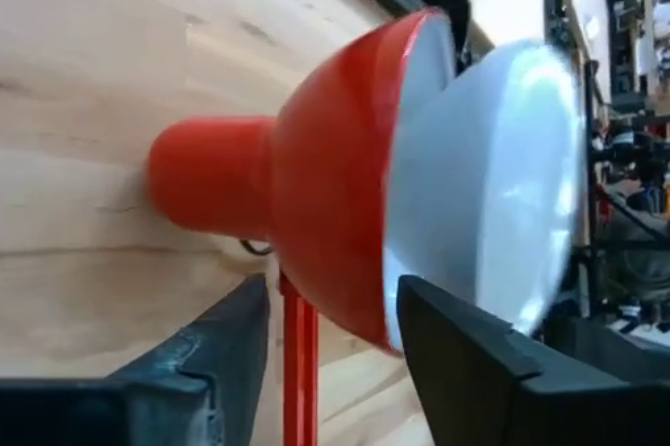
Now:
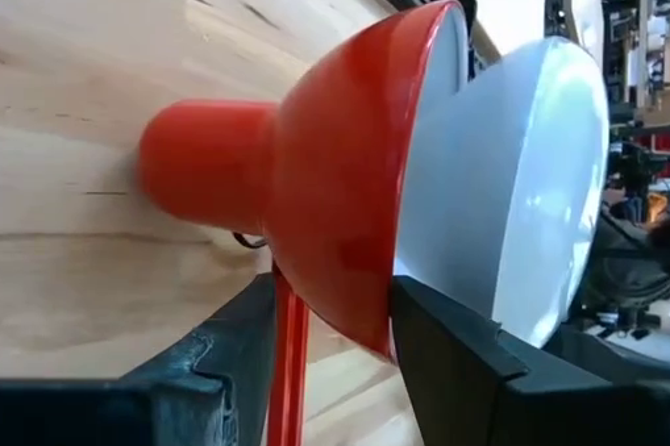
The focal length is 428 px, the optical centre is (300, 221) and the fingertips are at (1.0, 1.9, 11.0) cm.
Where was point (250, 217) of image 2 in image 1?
[253, 223]
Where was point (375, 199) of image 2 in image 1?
[365, 197]
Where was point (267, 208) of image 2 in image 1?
[268, 214]
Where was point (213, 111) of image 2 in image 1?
[216, 125]
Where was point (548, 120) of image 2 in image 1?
[519, 117]
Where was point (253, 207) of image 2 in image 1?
[255, 213]
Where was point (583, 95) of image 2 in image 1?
[550, 93]
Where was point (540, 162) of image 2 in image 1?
[514, 156]
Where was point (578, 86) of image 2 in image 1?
[545, 85]
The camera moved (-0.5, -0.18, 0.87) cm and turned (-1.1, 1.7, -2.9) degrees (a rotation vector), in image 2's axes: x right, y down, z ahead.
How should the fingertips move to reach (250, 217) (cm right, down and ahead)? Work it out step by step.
In image 1: (253, 223)
Lens distortion: small
Without the rotation = (253, 223) rotated by (1.1, -1.7, 2.9) degrees = (240, 212)
Shift in x = 240 - 250 = -10 px
Pixels from centre = 240 - 300 = -60 px
Depth = (focal length * move right - pixels from centre * move ahead) / shift = (428 * (-0.5) - (-60) * 0.87) / (-10) = (-214 - (-52.2)) / (-10) = -161.8 / (-10) = 16.2 cm
Right of the camera = (x - centre x) * depth / focal length = (250 - 300) * 16.2 / 428 = -1.9 cm
Down from the camera = (y - centre y) * depth / focal length = (217 - 221) * 16.2 / 428 = -0.2 cm
From the fingertips = (right, down, depth) - fingertips = (-1.9, -0.2, 16.2) - (1.0, 1.9, 11.0) = (-2.9, -2.1, 5.2) cm
Between the fingers? no
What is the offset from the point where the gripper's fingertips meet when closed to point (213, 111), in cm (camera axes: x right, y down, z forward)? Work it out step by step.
In image 1: (216, 125)
Lens distortion: small
Without the rotation = (216, 125) rotated by (1.1, -1.7, 2.9) degrees = (208, 111)
Shift in x = 208 - 213 = -5 px, too small to triangulate
Estimated depth: about 17.7 cm
Right of the camera = (x - centre x) * depth / focal length = (213 - 300) * 17.7 / 428 = -3.6 cm
Down from the camera = (y - centre y) * depth / focal length = (111 - 221) * 17.7 / 428 = -4.5 cm
From the fingertips = (right, down, depth) - fingertips = (-3.6, -4.5, 17.7) - (1.0, 1.9, 11.0) = (-4.6, -6.4, 6.7) cm
Between the fingers? no
